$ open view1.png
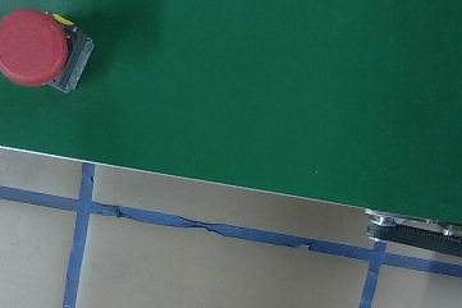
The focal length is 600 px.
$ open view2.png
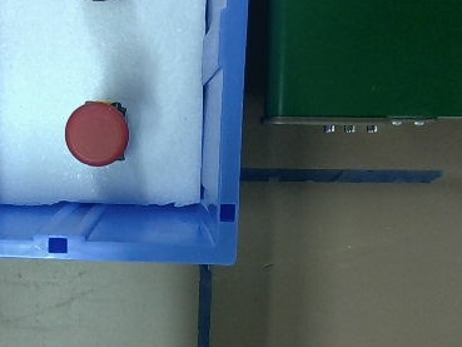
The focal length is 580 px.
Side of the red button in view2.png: left.
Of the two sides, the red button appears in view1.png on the left.
